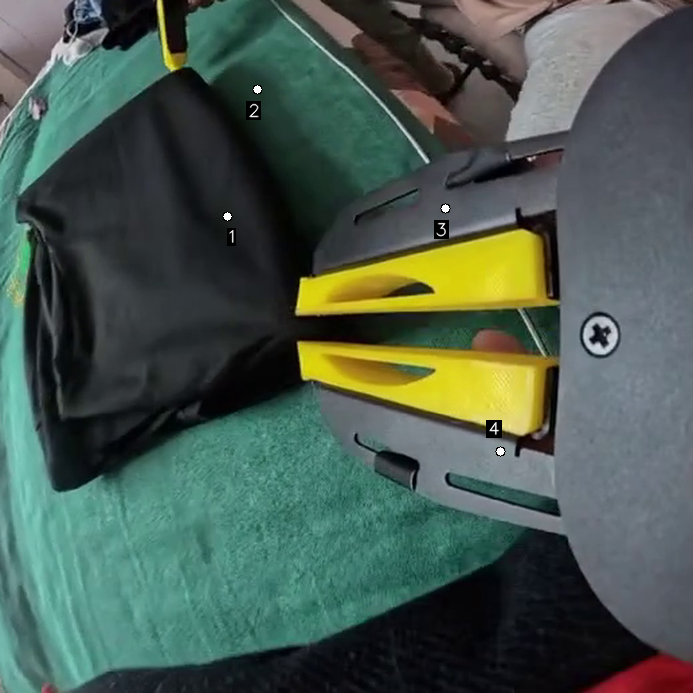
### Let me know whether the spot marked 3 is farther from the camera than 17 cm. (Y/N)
N

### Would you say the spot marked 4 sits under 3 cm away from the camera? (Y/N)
N

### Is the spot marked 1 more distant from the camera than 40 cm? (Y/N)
N

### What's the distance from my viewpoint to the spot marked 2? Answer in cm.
about 34.3 cm

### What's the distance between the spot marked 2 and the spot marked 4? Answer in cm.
about 42.3 cm

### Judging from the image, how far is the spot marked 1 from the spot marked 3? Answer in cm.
about 22.5 cm

